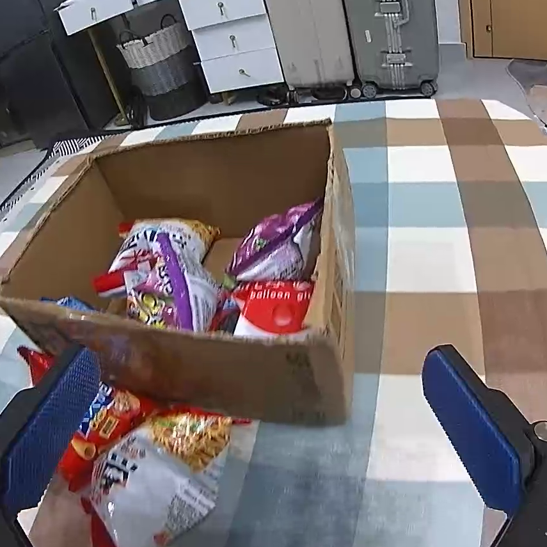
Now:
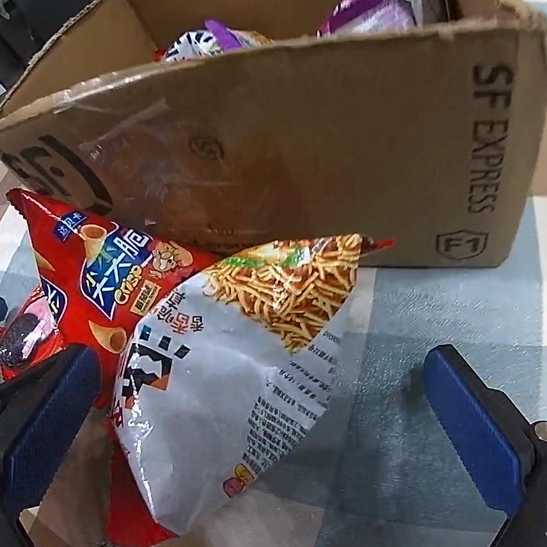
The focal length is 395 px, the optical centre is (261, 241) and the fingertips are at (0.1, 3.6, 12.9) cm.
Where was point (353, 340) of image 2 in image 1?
[240, 464]
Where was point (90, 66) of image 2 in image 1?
[72, 239]
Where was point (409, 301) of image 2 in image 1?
[278, 443]
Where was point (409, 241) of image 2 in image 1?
[275, 411]
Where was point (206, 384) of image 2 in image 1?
[146, 486]
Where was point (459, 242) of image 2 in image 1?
[308, 414]
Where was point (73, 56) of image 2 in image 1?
[58, 232]
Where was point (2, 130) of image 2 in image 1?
[16, 308]
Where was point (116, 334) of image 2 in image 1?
[88, 447]
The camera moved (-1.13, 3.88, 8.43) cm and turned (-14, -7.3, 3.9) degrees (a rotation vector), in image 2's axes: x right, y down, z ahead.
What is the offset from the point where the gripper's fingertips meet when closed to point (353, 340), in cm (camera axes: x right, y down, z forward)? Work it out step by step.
Match in image 1: (240, 464)
Lens distortion: too large to triangulate
Depth by eye ~ 13.7 cm
Right of the camera ~ 3.3 cm
Down from the camera ~ 3.6 cm
From the fingertips = (right, down, depth) - fingertips = (3.3, 3.6, 13.7) - (0.1, 3.6, 12.9) = (3.2, 0.0, 0.8) cm
Between the fingers? maybe
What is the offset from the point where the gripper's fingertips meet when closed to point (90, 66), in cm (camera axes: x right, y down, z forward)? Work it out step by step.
Match in image 1: (72, 239)
Lens distortion: too large to triangulate
Depth by eye ~ 19.3 cm
Right of the camera ~ -9.8 cm
Down from the camera ~ -10.0 cm
From the fingertips = (right, down, depth) - fingertips = (-9.8, -10.0, 19.3) - (0.1, 3.6, 12.9) = (-9.9, -13.6, 6.4) cm
Between the fingers? no
